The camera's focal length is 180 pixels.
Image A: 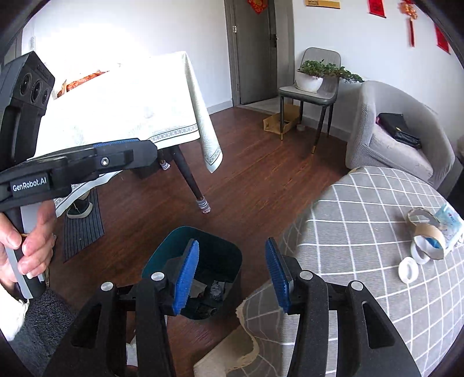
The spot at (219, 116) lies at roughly 191.4 cm from the camera.
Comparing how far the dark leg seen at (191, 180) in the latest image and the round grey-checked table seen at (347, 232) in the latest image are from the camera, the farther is the dark leg.
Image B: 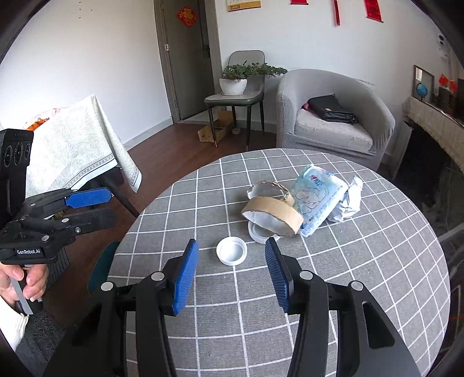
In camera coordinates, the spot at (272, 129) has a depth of 159.0 cm.
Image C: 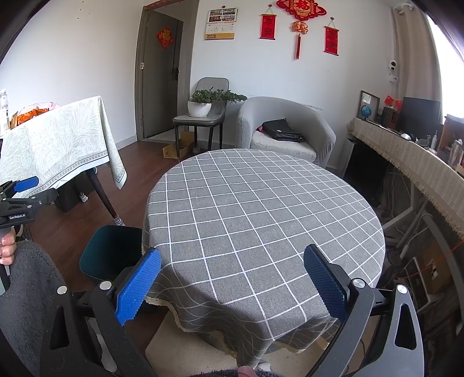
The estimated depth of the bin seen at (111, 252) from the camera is 56.7 cm.
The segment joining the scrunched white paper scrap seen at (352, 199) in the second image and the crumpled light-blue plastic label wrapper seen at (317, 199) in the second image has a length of 4.4 cm.
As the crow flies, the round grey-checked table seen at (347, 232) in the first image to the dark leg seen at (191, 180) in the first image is 67.2 cm.
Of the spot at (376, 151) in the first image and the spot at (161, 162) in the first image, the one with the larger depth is the spot at (161, 162) in the first image.
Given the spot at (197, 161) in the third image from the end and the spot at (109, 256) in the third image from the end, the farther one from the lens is the spot at (197, 161) in the third image from the end.
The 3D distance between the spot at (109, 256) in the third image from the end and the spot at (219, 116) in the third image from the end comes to 177.2 cm.
